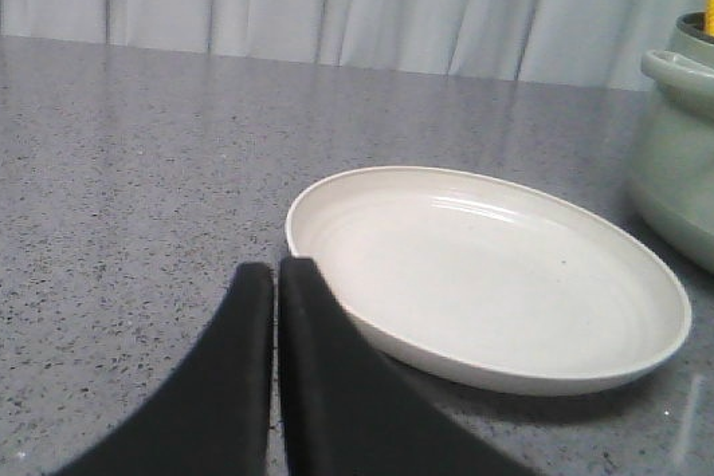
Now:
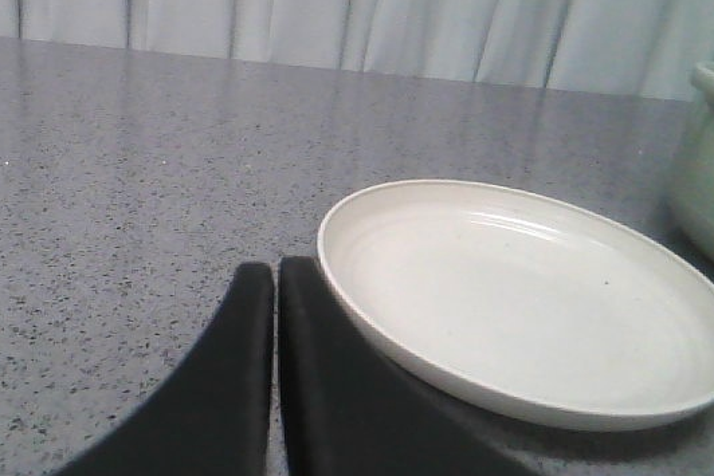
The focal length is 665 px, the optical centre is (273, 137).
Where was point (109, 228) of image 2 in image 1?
[85, 215]
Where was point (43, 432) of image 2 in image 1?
[18, 404]
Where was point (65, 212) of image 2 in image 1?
[42, 201]
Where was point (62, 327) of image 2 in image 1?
[38, 308]
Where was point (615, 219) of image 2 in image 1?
[576, 203]
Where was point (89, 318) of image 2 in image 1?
[64, 299]
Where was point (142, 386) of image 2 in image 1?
[115, 361]
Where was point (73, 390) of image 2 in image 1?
[47, 366]
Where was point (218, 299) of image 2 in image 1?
[190, 281]
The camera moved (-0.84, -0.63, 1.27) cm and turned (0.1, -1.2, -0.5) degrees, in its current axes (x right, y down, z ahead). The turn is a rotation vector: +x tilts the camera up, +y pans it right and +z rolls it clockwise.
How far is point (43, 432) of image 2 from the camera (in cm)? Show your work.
Same point in image 1: (18, 404)
Lens distortion: small
Without the rotation = (18, 404) rotated by (-0.1, 1.2, 0.5) degrees = (31, 401)
Parallax in y = 401 − 432 = -31 px
Pixels from centre = 401 − 137 = 264 px
Depth = (focal length × move down − pixels from centre × move ahead) / parallax = (665 × (-0.63) − 264 × 1.27) / (-31) = (-418.95 − 335.28) / (-31) = -754.23 / (-31) = 24.3 cm
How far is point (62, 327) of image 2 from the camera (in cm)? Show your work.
Same point in image 1: (38, 308)
Lens distortion: small
Without the rotation = (38, 308) rotated by (-0.1, 1.2, 0.5) degrees = (52, 306)
Parallax in y = 306 − 327 = -21 px
Pixels from centre = 306 − 137 = 169 px
Depth = (focal length × move down − pixels from centre × move ahead) / parallax = (665 × (-0.63) − 169 × 1.27) / (-21) = (-418.95 − 214.63) / (-21) = -633.58 / (-21) = 30.2 cm
